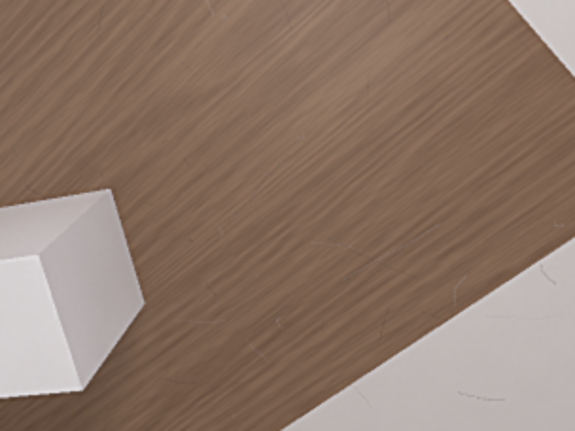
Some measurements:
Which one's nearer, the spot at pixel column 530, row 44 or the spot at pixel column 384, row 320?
the spot at pixel column 530, row 44

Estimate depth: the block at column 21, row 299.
26.5 centimeters

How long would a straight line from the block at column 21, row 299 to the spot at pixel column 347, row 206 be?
11.8 centimeters

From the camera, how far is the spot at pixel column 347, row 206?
30.4 centimeters

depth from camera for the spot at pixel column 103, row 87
30.3 centimeters

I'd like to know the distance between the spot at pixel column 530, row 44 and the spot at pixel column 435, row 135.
4.2 centimeters

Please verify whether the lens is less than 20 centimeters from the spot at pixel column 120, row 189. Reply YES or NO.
NO

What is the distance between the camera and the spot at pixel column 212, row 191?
31.1 centimeters

